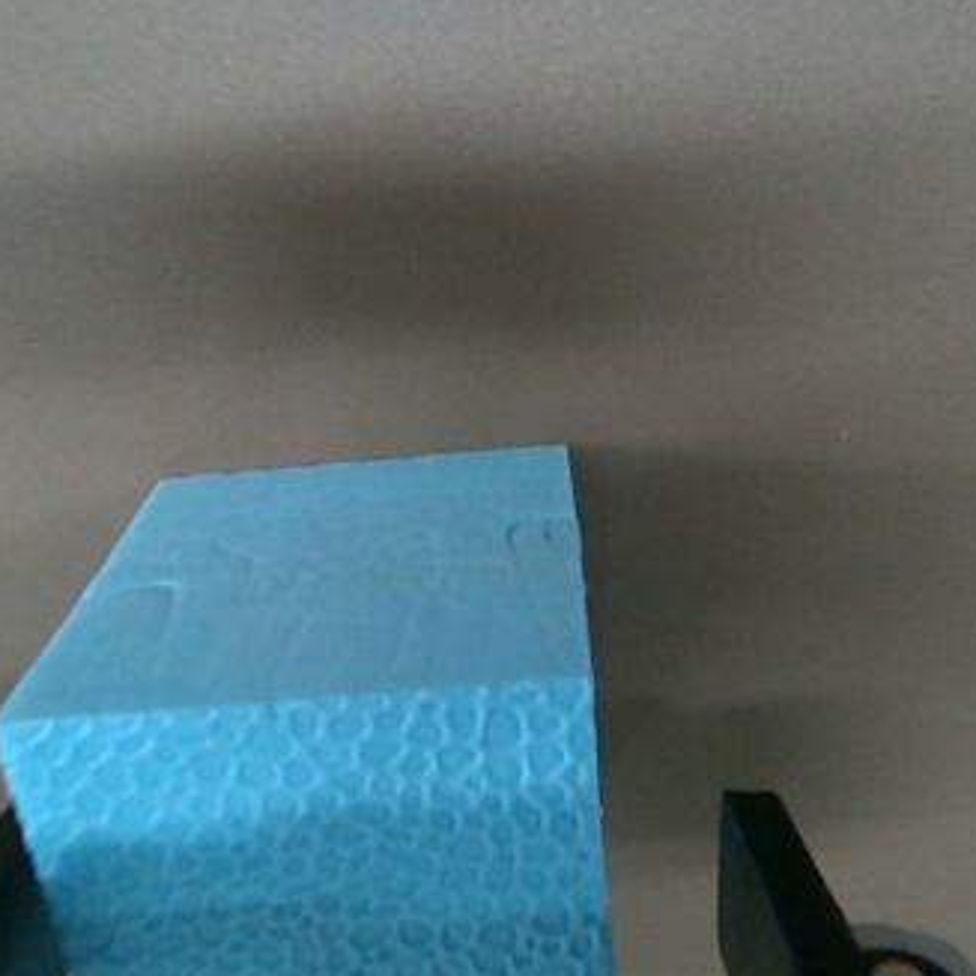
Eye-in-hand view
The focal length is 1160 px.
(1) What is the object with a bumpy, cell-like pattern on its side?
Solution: It looks like a blue foam block.
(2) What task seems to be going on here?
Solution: The gripper seems to be picking up or setting down a blue block.
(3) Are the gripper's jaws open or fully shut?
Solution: The jaws are open, with a wide gap between them.
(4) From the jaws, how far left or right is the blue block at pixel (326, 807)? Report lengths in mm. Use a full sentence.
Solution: Measured left/right from the fingertips, the blue block at pixel (326, 807) sits 4 mm to the left.
